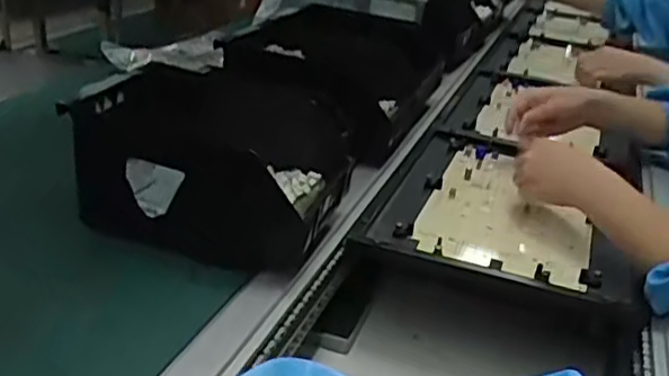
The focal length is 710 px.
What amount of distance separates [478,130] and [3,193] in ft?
1.963

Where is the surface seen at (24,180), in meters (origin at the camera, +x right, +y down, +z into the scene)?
(-0.254, -0.006, 0.583)

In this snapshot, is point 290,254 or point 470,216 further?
point 470,216

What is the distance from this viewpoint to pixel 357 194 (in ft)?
2.541

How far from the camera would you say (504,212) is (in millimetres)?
768

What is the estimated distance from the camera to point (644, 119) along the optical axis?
93.8cm

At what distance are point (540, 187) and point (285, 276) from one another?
11.27 inches

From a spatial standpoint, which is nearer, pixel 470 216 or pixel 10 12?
pixel 470 216

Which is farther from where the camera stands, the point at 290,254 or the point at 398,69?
the point at 398,69

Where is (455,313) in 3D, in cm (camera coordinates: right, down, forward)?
(11.8, 12.3, 69.5)

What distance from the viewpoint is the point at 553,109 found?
79.5 centimetres

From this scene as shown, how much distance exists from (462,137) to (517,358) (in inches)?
12.27

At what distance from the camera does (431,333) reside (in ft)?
2.385

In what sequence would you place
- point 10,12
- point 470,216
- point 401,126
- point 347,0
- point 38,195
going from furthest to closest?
point 10,12, point 347,0, point 401,126, point 470,216, point 38,195

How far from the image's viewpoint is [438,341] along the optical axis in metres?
0.708

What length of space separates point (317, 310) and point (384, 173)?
225mm

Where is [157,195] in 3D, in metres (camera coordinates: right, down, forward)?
(-0.149, 0.006, 0.599)

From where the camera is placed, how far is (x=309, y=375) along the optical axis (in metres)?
0.316

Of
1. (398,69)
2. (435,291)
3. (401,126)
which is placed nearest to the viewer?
(435,291)

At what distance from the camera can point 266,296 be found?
55.7 centimetres

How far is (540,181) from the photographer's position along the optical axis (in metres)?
0.722

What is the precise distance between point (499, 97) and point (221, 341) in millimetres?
713
